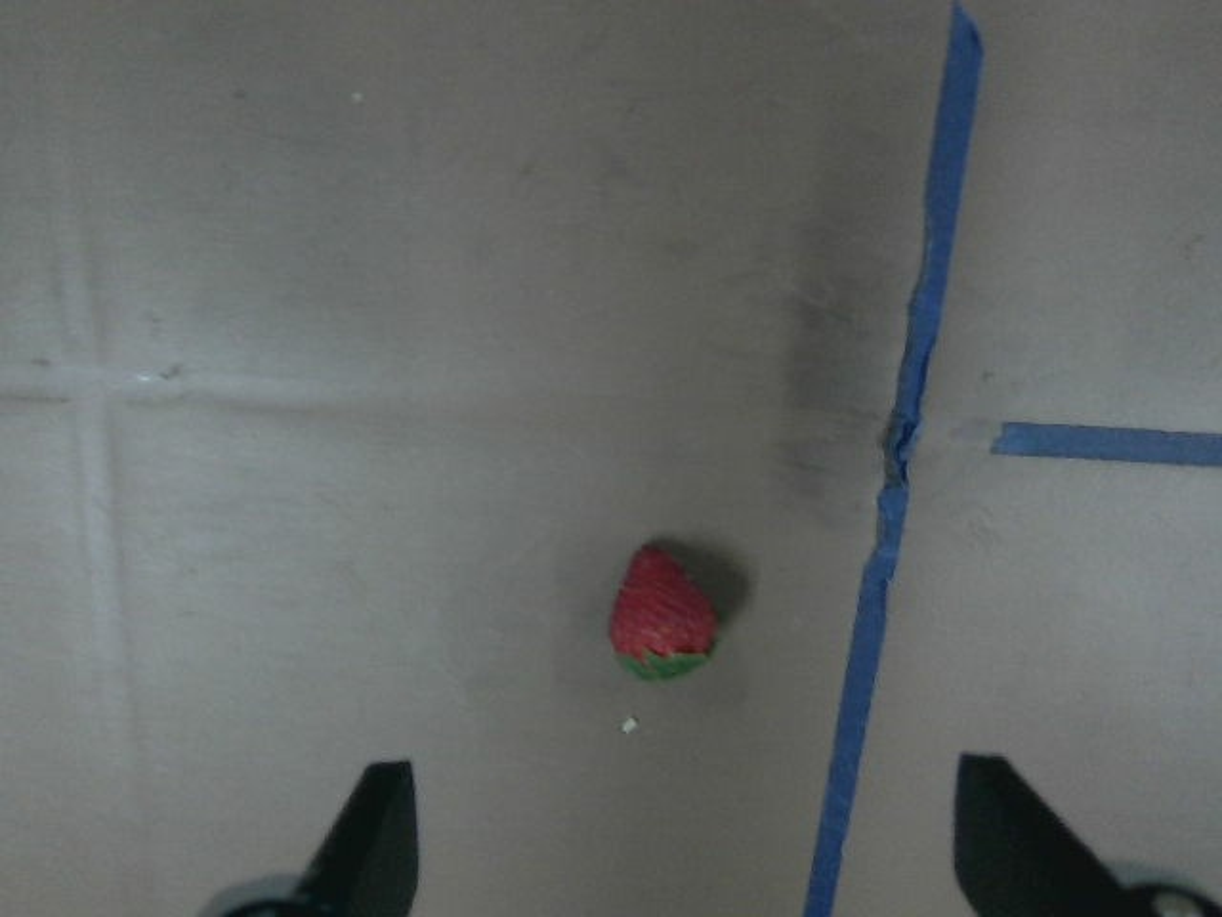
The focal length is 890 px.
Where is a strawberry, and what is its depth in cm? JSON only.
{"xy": [663, 621], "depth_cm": 22.7}
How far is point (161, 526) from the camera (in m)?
0.228
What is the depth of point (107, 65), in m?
0.200
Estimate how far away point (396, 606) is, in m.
0.235
